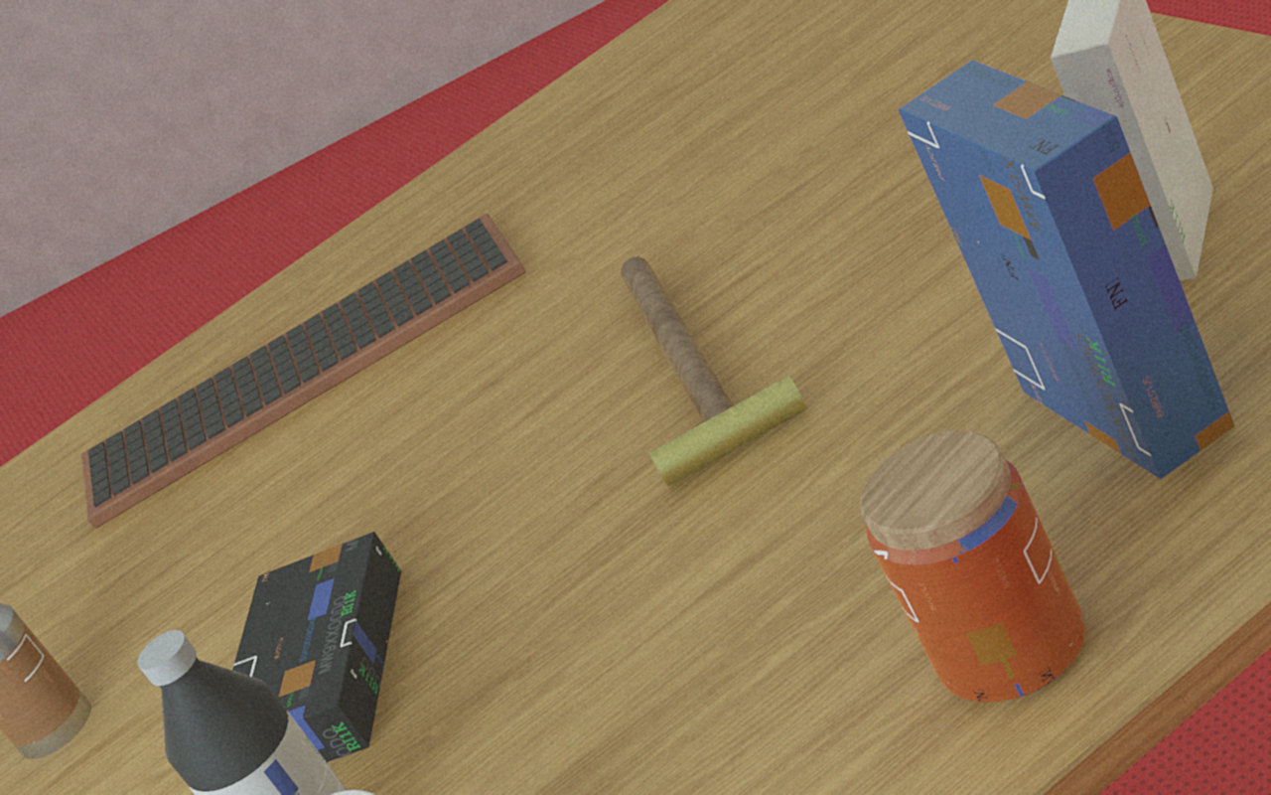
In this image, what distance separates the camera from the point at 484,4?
15.800 ft

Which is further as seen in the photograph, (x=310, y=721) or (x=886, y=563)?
(x=310, y=721)

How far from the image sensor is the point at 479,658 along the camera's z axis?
1.339 m

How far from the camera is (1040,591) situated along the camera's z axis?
1.054 m

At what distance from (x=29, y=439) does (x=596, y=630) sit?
3276 mm

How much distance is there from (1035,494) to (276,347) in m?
0.849

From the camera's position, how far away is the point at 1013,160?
3.551 feet

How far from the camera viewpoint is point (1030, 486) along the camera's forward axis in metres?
1.222

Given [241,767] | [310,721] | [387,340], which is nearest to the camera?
[241,767]

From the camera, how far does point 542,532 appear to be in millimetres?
1425

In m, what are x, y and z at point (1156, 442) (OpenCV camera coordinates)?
(0.299, 0.026, 1.161)

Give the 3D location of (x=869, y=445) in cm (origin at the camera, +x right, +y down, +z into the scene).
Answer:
(15.4, 3.2, 133.0)

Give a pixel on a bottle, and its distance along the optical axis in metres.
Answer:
(229, 728), 1.130 metres

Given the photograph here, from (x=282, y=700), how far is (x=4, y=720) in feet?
0.889

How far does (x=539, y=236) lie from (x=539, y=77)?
2905 mm

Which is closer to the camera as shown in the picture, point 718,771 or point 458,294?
point 718,771

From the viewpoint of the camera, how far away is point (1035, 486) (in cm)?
121.9

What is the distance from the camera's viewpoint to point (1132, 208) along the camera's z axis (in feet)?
3.597
